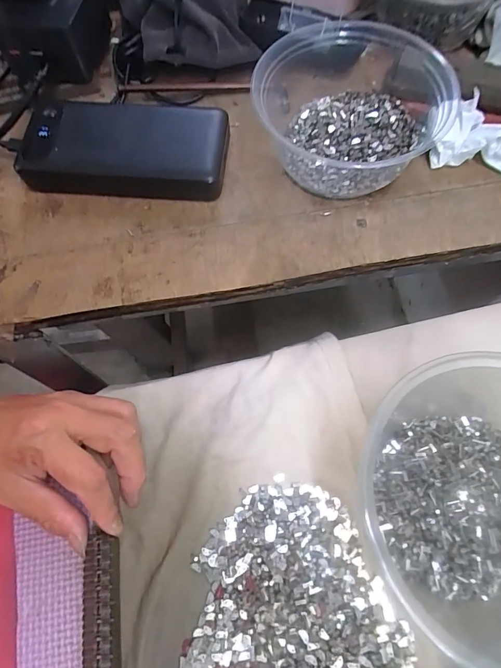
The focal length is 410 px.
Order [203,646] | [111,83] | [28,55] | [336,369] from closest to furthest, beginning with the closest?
1. [203,646]
2. [336,369]
3. [28,55]
4. [111,83]

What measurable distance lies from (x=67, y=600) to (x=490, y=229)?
366 mm

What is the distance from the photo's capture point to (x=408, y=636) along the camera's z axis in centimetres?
22.4

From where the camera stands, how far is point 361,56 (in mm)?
367

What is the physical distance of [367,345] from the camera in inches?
11.96

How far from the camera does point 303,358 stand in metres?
0.30

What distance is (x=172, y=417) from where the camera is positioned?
0.923ft

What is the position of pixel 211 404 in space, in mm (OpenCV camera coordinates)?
(-27, 48, 283)

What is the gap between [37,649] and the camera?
0.764 ft

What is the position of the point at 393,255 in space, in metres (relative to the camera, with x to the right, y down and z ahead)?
(0.101, -0.055, 0.289)

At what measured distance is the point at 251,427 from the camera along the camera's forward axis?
274 mm

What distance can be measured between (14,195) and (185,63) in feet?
0.59

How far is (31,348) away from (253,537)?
0.22 m

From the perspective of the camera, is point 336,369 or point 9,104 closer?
point 336,369

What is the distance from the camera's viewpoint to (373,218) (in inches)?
12.02

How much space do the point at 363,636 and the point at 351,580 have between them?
2.5 cm

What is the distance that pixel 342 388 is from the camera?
0.934ft

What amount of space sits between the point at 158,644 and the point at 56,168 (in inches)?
12.65

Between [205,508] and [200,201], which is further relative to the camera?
[200,201]

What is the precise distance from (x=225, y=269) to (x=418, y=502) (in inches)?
7.58

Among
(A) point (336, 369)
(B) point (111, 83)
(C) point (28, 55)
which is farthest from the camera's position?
(B) point (111, 83)

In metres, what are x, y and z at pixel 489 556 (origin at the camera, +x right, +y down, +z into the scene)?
(0.136, 0.126, 0.233)

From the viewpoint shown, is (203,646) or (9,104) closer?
(203,646)
